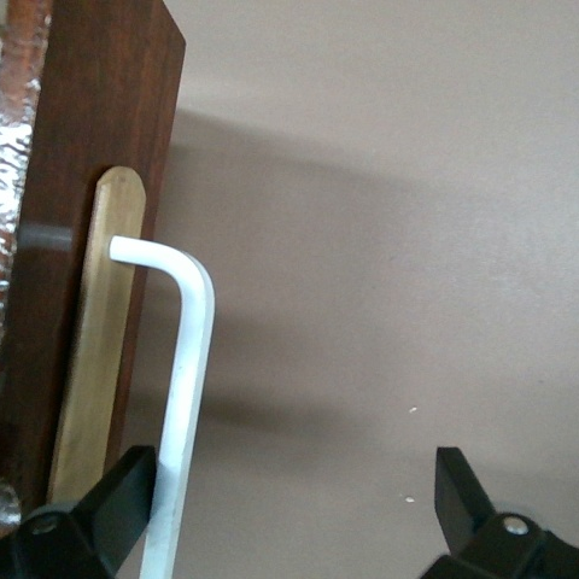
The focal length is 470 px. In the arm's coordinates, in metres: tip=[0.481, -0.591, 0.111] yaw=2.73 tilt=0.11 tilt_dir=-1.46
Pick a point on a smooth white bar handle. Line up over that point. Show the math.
Smooth white bar handle: pixel (181, 386)
Spot straight below the gripper: (321, 399)
Error right in the picture ≈ -0.030 m
Error up in the picture ≈ 0.036 m
Picture right, in the arm's axes = (cos(yaw), sin(yaw)) = (cos(2.73), sin(2.73)) = (-0.916, 0.400)
Picture up, in the arm's axes = (-sin(yaw), cos(yaw)) = (-0.400, -0.916)
Move = error right × picture right + error up × picture up = -0.030 × (-0.916, 0.400) + 0.036 × (-0.400, -0.916) = (0.013, -0.045) m
New position = tip + move = (0.481, -0.591) + (0.013, -0.045) = (0.494, -0.636) m
Length of the move = √(0.013² + (-0.045)²) = 0.047 m
Lined up to begin with (within 0.02 m)? 0.047 ≥ 0.02, so no
